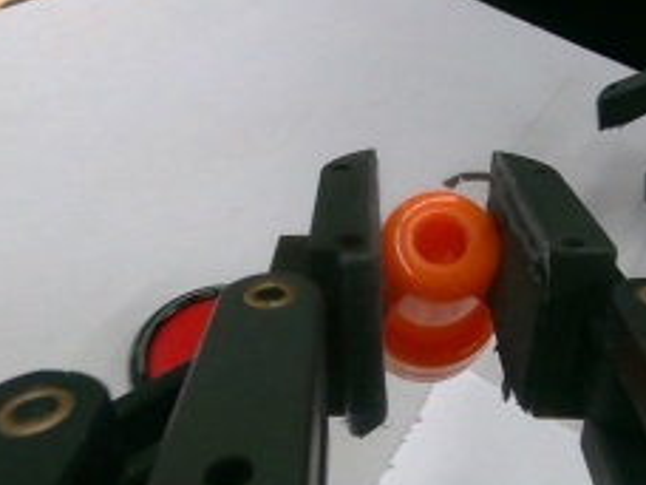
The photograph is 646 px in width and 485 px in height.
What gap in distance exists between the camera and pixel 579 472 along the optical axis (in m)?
0.220

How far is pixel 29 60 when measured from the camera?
0.358 m

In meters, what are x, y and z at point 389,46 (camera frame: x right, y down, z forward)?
(0.048, -0.137, 0.433)

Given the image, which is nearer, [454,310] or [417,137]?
[454,310]

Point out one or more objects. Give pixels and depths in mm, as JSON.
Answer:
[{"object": "orange stamp", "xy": [437, 279], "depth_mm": 97}]

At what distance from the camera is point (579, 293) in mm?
79

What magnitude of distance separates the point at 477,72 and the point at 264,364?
401mm

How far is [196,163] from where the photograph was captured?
1.036 feet

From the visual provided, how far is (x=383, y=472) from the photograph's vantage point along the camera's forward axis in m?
0.213

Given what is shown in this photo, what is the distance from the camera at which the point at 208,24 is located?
41.7 centimetres

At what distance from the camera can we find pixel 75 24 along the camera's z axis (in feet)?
1.287

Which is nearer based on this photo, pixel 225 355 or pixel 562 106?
pixel 225 355

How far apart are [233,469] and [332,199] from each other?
0.166 feet

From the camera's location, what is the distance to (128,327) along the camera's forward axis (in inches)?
9.54

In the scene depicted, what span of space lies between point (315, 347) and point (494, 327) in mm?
44

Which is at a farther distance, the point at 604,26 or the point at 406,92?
the point at 604,26

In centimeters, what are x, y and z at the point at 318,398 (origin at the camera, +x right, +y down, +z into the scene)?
(0.0, 1.6, 6.4)

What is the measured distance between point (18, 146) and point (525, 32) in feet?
1.229
